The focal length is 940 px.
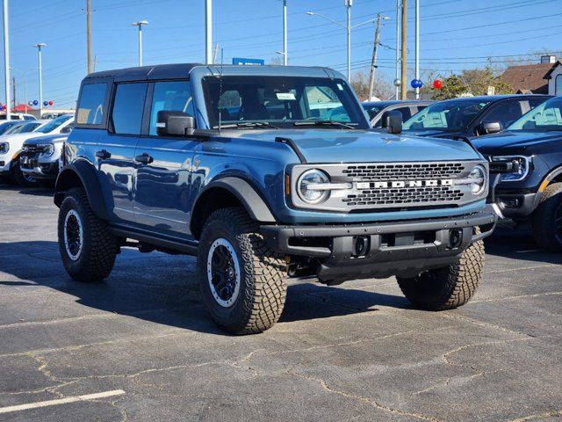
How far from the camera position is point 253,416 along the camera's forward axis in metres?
4.79

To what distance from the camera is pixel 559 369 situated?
5637 millimetres

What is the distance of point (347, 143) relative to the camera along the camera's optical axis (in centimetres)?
650

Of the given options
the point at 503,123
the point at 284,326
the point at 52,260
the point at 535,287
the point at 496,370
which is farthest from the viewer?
the point at 503,123

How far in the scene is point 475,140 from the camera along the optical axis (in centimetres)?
1094

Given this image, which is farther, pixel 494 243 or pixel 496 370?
pixel 494 243

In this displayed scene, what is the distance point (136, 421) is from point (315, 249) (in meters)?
1.81

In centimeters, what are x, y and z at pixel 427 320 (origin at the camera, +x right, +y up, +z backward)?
(111, -83, -711)

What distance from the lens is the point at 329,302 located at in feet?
25.8

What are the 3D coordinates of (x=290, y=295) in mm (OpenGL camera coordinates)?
(80, -739, -8195)

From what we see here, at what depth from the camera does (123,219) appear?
8.22 m

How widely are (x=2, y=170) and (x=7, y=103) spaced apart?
79.4 feet

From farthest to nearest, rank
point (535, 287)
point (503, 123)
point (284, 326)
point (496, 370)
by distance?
point (503, 123), point (535, 287), point (284, 326), point (496, 370)

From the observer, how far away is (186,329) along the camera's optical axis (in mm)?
6844

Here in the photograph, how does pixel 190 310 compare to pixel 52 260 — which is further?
pixel 52 260

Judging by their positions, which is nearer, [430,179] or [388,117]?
[430,179]

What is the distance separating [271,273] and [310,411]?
5.11ft

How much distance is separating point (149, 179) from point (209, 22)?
810 inches

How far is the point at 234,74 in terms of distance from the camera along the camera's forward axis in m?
7.62

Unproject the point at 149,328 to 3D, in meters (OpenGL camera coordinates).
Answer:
(-0.96, -0.86, -6.88)

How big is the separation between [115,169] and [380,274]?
2903 millimetres

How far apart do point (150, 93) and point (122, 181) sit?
80 centimetres

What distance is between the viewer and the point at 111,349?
6.23 m
